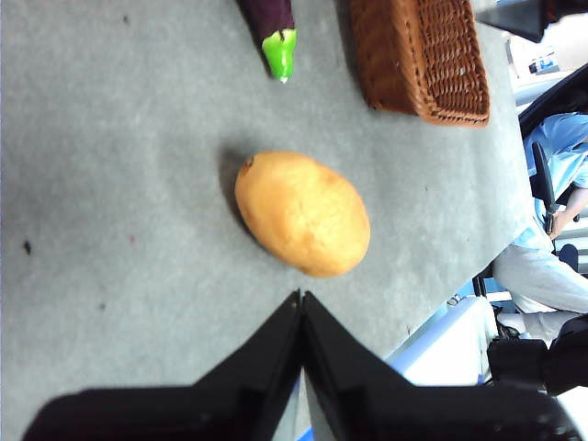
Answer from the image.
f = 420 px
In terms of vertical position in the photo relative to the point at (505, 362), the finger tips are further up.
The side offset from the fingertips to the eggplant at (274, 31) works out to 1.7 centimeters left.
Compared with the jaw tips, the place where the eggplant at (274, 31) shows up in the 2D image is higher.
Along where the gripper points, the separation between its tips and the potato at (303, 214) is 9.3 centimeters.
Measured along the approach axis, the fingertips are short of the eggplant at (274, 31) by 17.9 centimeters.
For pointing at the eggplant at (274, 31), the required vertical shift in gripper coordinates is up.
